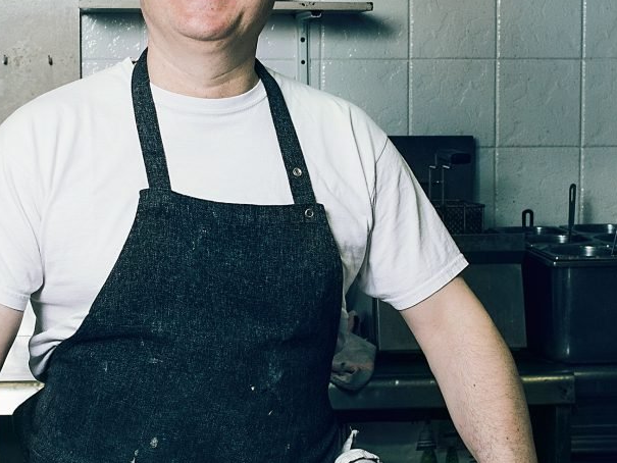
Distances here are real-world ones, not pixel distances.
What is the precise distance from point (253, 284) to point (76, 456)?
1.18 feet

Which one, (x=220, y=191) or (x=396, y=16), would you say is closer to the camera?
(x=220, y=191)

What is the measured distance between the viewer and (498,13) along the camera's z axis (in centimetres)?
373

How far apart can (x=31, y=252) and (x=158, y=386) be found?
264 mm

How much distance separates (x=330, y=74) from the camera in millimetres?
3670

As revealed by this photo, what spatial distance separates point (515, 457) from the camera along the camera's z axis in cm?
199

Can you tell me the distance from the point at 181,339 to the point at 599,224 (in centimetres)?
207

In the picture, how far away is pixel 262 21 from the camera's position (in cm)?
209

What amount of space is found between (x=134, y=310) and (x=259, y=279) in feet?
0.61

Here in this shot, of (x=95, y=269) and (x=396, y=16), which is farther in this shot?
(x=396, y=16)

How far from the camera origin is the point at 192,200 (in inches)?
77.3

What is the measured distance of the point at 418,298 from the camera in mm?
2094

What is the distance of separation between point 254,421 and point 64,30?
1894 millimetres

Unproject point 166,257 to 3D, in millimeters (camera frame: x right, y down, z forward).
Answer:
(-202, 37, 1937)

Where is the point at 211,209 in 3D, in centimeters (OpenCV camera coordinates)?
(-14, -3, 197)

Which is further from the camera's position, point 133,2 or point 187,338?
point 133,2

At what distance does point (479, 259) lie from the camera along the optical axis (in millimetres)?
3166

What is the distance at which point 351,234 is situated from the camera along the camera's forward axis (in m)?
2.09

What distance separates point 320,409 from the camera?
2.06 m

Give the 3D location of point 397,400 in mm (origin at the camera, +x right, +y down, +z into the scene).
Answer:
(193, 371, 3046)

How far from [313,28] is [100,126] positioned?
1.72 m
